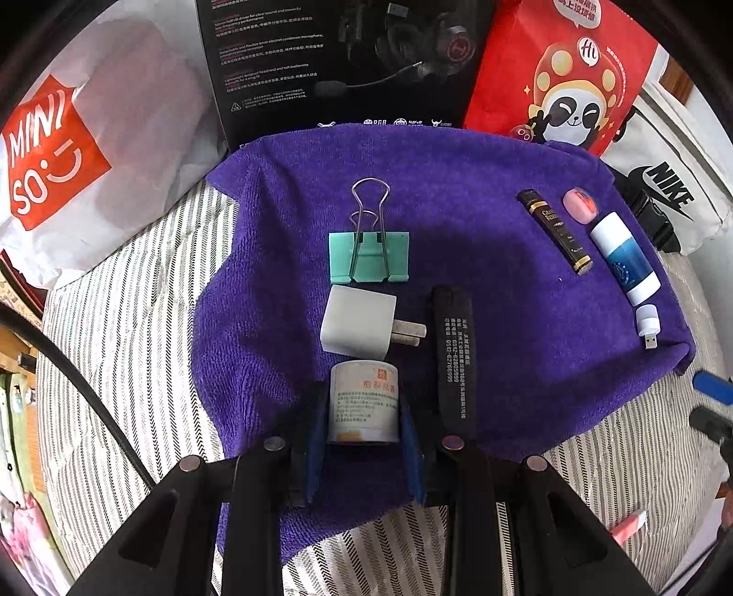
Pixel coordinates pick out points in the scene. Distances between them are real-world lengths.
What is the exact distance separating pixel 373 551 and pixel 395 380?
8.8cm

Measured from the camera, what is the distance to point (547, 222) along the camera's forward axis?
0.557 ft

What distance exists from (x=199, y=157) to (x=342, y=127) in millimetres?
116

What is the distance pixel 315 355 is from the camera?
128mm

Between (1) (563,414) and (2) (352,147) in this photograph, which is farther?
(2) (352,147)

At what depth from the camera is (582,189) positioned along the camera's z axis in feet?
0.643

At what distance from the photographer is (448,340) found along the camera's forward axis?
0.414 ft

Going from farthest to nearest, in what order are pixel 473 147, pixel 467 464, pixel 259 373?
pixel 473 147
pixel 259 373
pixel 467 464

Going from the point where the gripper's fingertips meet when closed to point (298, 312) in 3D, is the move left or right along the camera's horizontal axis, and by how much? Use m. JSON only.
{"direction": "left", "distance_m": 0.030}

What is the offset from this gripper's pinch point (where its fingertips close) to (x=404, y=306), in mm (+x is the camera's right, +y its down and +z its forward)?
(22, -41, 13)

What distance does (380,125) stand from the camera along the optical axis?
0.161 meters

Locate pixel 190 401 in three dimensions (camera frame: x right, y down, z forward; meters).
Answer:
(-0.091, 0.044, 0.124)

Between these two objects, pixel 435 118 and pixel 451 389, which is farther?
pixel 435 118

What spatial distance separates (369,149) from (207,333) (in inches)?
6.04

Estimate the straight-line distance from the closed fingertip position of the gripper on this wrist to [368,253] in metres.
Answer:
0.068

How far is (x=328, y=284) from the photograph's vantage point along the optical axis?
145 mm

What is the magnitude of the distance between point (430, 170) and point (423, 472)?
19.1 cm

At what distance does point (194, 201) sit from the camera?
178 mm

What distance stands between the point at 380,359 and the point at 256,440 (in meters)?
0.059

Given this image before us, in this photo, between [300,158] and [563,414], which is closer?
[563,414]

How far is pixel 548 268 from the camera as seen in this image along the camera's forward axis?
162 millimetres

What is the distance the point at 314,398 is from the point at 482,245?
13.7cm

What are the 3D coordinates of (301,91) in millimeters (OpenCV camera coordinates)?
(-43, -163, 150)

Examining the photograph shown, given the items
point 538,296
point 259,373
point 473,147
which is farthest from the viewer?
point 473,147

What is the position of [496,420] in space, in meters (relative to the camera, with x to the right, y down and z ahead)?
(0.067, 0.051, 0.122)

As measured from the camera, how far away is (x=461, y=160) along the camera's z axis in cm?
18.2

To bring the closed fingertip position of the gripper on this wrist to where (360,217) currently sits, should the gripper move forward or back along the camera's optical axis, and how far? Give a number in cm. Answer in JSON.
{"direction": "forward", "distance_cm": 3.0}
